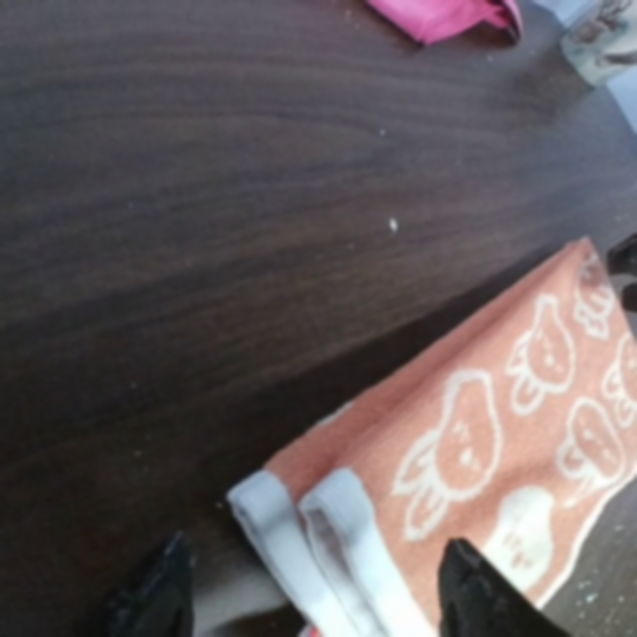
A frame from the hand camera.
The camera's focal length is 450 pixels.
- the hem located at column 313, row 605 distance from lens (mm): 114
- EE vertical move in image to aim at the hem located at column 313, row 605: down
